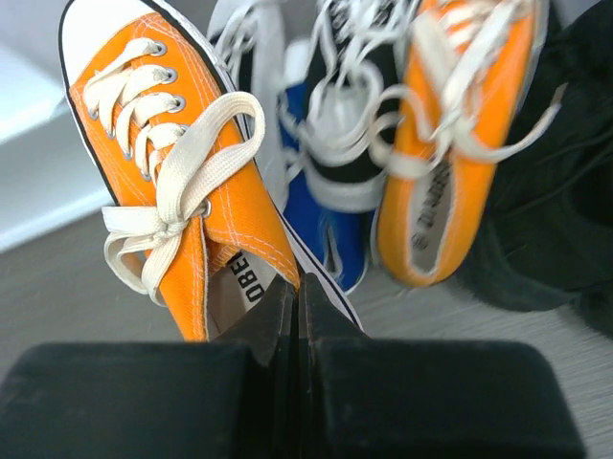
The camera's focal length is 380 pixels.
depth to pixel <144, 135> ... 16.3 cm
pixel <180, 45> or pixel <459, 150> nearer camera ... pixel <180, 45>
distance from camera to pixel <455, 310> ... 32.7 cm
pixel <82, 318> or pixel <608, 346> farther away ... pixel <82, 318>
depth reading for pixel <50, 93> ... 26.6 cm
